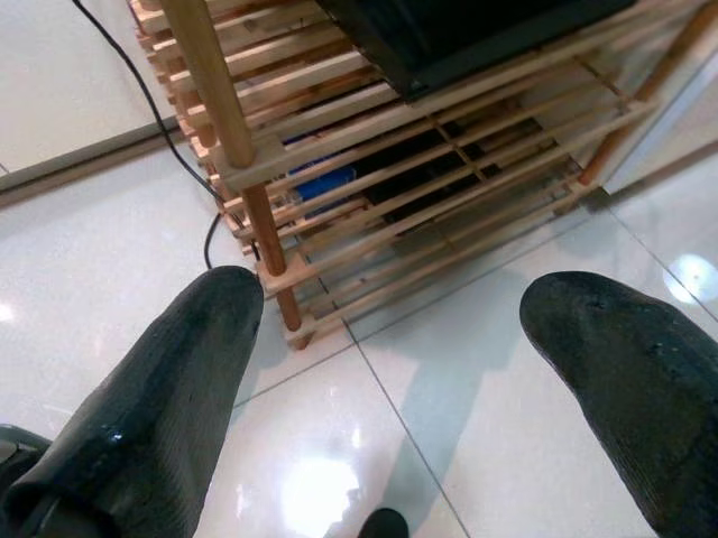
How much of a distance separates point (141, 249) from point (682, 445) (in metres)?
0.859

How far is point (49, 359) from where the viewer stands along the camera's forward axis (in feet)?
2.374

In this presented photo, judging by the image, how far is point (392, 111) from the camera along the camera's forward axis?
36.2 centimetres

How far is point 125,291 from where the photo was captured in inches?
30.38

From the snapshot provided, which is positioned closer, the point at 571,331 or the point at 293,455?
the point at 571,331

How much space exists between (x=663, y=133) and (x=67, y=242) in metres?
0.998

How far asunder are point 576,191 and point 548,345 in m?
0.810

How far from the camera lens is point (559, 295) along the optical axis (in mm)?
90

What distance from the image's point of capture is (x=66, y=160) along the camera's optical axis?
84.8cm

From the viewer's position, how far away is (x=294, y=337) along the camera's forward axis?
0.677 metres

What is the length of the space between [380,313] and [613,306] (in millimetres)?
707

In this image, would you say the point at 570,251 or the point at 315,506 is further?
the point at 570,251

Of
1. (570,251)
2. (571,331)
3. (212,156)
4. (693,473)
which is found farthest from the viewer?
(570,251)

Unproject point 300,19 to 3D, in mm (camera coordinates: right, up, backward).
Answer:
(-52, 215, -401)

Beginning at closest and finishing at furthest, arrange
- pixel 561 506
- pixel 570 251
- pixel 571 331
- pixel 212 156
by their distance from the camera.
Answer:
pixel 571 331, pixel 212 156, pixel 561 506, pixel 570 251

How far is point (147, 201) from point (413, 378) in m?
0.580

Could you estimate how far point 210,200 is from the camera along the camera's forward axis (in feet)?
2.798

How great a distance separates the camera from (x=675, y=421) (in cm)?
6.3

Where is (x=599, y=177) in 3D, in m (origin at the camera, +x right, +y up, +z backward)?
(0.414, 0.148, -0.783)

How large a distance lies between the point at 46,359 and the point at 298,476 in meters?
0.444

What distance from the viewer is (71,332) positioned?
74.3cm

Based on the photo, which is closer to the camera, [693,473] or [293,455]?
[693,473]

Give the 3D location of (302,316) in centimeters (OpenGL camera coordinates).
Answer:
(-8.5, -7.9, -68.2)
